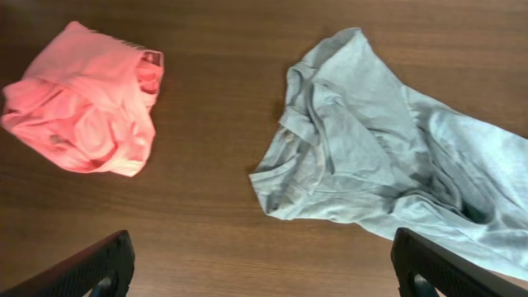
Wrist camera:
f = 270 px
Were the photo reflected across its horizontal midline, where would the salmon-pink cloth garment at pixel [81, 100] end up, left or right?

Left

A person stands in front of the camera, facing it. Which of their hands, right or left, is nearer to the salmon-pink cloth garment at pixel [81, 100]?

Right

